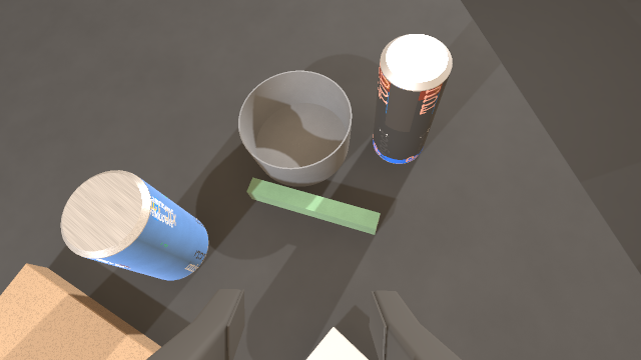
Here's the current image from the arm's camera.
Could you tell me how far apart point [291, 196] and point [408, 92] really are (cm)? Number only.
15.1
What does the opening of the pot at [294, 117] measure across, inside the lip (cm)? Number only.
10.8
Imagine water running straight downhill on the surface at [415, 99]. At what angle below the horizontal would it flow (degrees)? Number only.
90
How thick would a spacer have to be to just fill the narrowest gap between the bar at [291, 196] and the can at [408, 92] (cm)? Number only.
6.1
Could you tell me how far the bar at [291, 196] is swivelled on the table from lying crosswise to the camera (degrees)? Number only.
18
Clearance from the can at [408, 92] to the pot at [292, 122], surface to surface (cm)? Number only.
2.2
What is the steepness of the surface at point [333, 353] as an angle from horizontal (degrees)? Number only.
0
